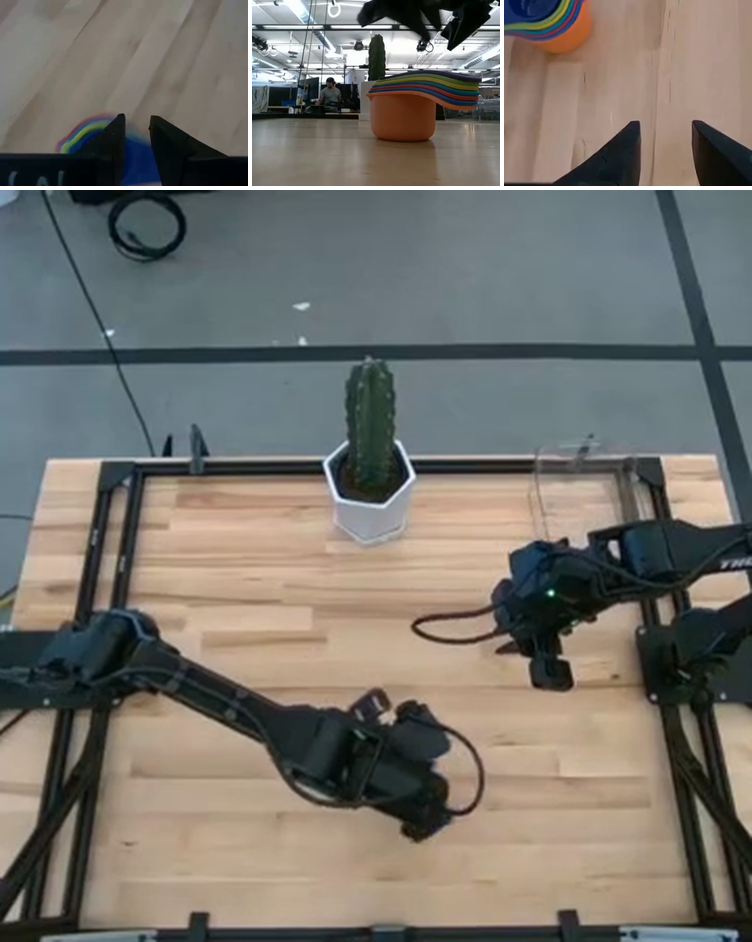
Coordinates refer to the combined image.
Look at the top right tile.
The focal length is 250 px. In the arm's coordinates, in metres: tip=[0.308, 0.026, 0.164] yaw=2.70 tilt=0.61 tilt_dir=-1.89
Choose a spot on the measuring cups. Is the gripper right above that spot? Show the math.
Measuring cups: pixel (539, 10)
Where the gripper would land: (668, 142)
Gap right in the picture ≈ -0.126 m
Gap up in the picture ≈ 0.128 m
Picture right, in the arm's axes = (cos(yaw), sin(yaw)) = (cos(2.70), sin(2.70)) = (-0.904, 0.427)
Picture up, in the arm's axes = (-sin(yaw), cos(yaw)) = (-0.427, -0.904)
Move = gap right × picture right + gap up × picture up = -0.126 × (-0.904, 0.427) + 0.128 × (-0.427, -0.904) = (0.059, -0.170) m
Target = tip + move = (0.308, 0.026) + (0.059, -0.170) = (0.367, -0.144) m
Length of the move = √(0.059² + (-0.170)²) = 0.180 m
Lined up (within 0.02 m)? 0.180 ≥ 0.02, so no
